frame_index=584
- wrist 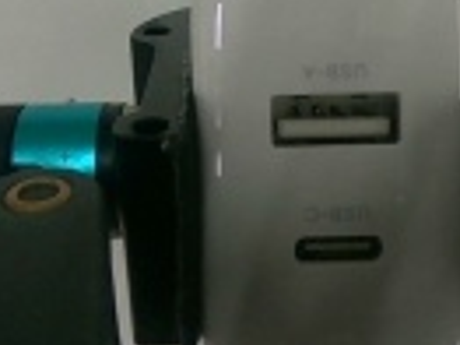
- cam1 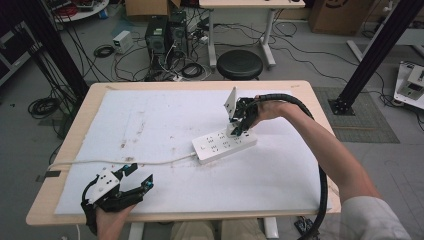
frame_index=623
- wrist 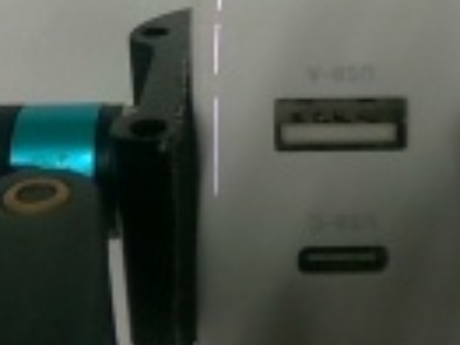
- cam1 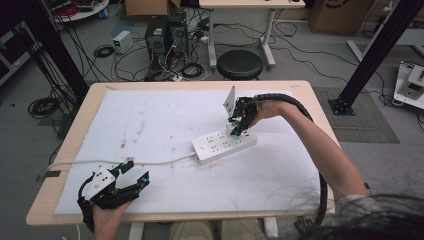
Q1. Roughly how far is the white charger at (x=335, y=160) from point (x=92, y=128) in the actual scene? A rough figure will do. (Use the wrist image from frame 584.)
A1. 3 cm

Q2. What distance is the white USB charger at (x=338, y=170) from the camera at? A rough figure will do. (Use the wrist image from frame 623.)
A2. 9 cm

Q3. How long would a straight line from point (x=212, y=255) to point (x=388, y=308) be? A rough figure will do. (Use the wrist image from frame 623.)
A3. 2 cm

